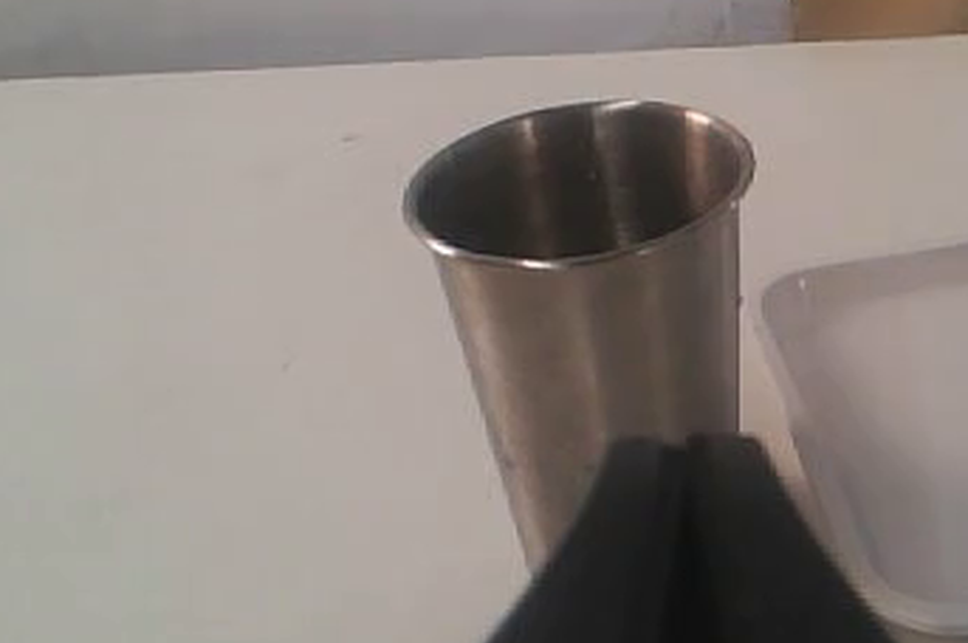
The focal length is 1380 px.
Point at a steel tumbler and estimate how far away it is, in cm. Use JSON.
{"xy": [585, 294], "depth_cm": 30.4}
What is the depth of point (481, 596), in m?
0.373
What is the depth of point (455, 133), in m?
0.633
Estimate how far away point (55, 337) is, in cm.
50.1
